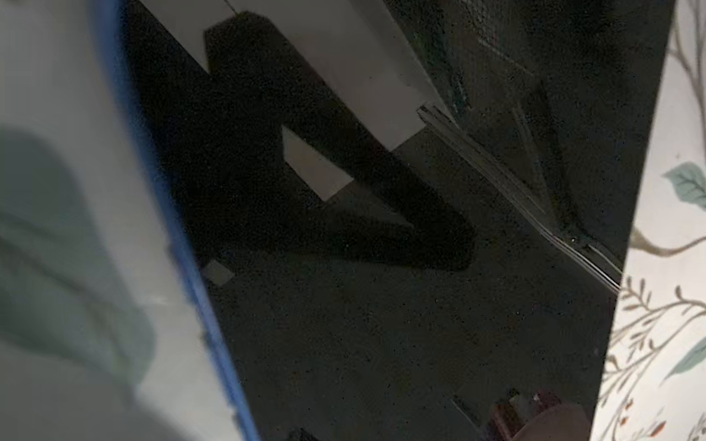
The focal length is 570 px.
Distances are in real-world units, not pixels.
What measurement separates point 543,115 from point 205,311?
0.183 feet

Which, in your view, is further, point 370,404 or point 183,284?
point 370,404

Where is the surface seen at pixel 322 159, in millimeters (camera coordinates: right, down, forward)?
(-3, -7, 75)

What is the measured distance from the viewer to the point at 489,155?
87mm

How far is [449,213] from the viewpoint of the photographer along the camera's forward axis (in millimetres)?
88

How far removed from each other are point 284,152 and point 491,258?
43 millimetres

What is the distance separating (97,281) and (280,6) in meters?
0.033

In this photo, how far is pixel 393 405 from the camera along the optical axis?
10.3 cm

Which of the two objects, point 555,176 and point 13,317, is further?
point 555,176

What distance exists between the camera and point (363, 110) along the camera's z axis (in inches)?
2.93

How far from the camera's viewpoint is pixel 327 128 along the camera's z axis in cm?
7.3

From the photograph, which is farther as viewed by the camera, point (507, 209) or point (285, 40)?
point (507, 209)

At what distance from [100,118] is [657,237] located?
0.112 m

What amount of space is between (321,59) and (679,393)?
0.570ft

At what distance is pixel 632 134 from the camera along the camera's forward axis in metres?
0.101

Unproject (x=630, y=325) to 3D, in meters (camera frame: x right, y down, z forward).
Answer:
(0.071, 0.026, 0.134)

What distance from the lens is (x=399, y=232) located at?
0.086 meters

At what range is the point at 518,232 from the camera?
98mm

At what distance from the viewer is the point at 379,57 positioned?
72mm

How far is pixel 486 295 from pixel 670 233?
0.058m

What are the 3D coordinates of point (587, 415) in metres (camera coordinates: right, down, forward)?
(0.064, 0.050, 0.144)
